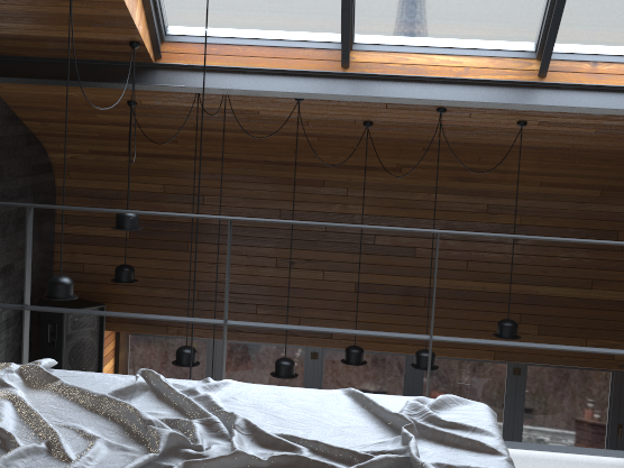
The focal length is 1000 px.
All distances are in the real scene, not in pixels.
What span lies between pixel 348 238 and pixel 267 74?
263 cm

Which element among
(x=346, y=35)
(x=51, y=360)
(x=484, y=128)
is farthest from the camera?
(x=484, y=128)

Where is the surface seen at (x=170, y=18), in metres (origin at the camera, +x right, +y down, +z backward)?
(-0.98, -1.48, -6.75)

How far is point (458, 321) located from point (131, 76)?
3902mm

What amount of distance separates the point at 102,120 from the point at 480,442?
20.0 ft

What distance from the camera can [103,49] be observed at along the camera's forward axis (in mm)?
6619

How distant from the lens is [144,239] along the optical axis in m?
9.17

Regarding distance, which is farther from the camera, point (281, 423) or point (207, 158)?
point (207, 158)

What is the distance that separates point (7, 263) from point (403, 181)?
343 cm

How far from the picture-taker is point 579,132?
24.5ft

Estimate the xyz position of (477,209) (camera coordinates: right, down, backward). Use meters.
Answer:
(1.47, -0.22, -8.90)

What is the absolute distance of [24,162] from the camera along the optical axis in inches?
325

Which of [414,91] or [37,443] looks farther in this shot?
[414,91]

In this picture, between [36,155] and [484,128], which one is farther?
[36,155]

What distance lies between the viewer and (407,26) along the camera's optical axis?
6637mm

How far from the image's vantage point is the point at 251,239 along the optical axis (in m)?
9.10

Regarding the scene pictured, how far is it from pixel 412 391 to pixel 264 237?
2.10m

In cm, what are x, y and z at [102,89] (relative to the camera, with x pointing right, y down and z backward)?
(-156, -108, -732)

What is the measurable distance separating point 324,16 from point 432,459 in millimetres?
4713

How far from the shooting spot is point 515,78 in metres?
6.64

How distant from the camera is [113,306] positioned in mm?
9270

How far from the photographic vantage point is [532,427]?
9625 millimetres

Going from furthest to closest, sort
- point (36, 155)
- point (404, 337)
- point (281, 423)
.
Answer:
point (36, 155) → point (404, 337) → point (281, 423)
